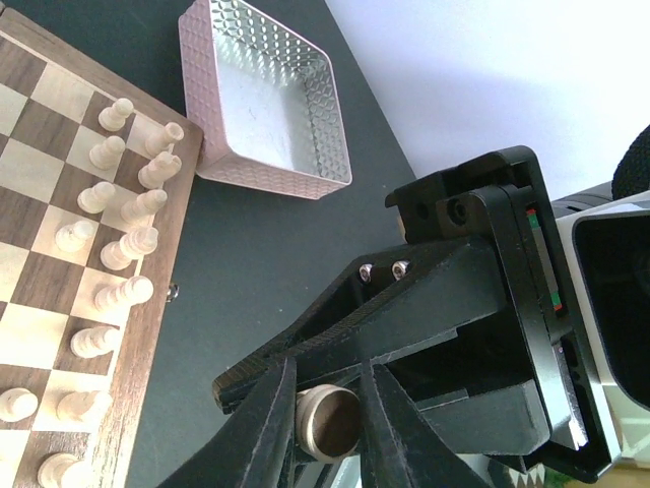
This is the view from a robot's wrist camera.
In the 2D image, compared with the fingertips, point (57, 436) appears lower.
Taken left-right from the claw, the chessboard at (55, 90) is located 179 mm left.
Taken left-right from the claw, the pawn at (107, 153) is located 144 mm left.
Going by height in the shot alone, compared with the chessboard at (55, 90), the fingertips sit lower.
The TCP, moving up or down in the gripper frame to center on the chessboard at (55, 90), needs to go 52 mm up.
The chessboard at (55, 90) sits 255 mm from the camera.
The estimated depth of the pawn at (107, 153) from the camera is 253 mm.
